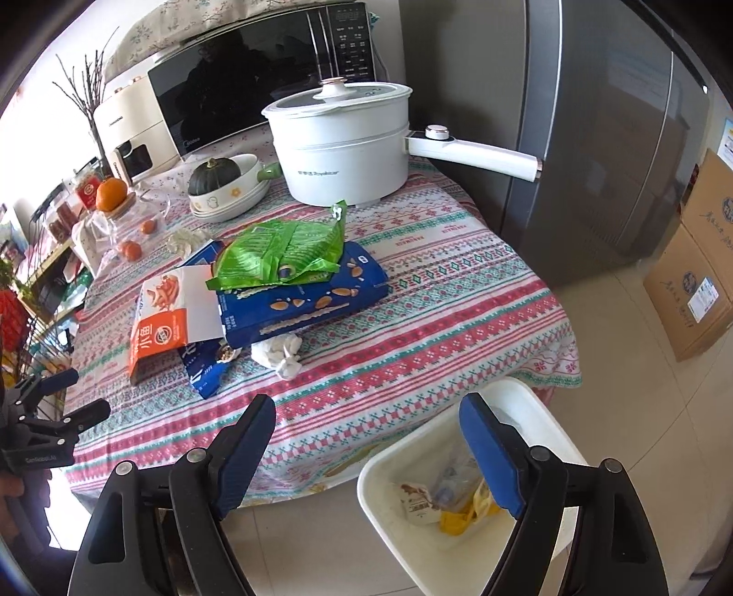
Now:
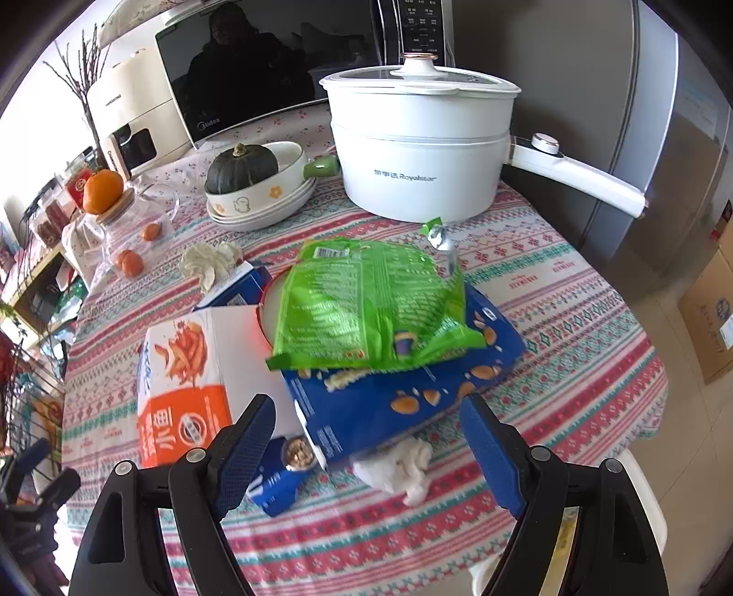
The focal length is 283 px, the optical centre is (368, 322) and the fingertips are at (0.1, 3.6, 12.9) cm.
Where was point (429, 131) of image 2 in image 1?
[329, 139]
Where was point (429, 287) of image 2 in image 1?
[313, 241]
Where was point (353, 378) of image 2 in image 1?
[254, 292]
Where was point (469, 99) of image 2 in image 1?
[354, 111]
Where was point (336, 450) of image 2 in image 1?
[232, 326]
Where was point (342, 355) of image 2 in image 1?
[248, 279]
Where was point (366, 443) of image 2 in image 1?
[250, 323]
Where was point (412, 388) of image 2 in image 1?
[287, 297]
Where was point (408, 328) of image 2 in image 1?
[289, 262]
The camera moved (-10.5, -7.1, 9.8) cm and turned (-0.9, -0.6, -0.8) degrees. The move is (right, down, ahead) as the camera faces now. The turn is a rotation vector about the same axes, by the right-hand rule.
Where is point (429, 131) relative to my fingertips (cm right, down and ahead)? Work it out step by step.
Same point in image 1: (329, 139)
Lens distortion: too large to triangulate
Depth by eye ~ 21.5 cm
Right of the camera ~ 5.6 cm
Down from the camera ~ -17.7 cm
From the fingertips = (right, down, depth) - fingertips = (5.6, -17.7, 21.5) - (0.1, 3.6, 12.9) = (5.5, -21.3, 8.6) cm
If I closed now, would that point be between the fingertips? no
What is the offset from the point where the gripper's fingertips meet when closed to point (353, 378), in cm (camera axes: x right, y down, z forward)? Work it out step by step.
Same point in image 1: (254, 292)
Lens distortion: too large to triangulate
Depth by eye ~ 17.3 cm
Right of the camera = (x - centre x) * depth / focal length = (353 - 368) * 17.3 / 283 = -0.9 cm
Down from the camera = (y - centre y) * depth / focal length = (378 - 322) * 17.3 / 283 = 3.4 cm
From the fingertips = (right, down, depth) - fingertips = (-0.9, 3.4, 17.3) - (0.1, 3.6, 12.9) = (-1.0, -0.2, 4.4) cm
If I closed now, would that point be between the fingertips? no
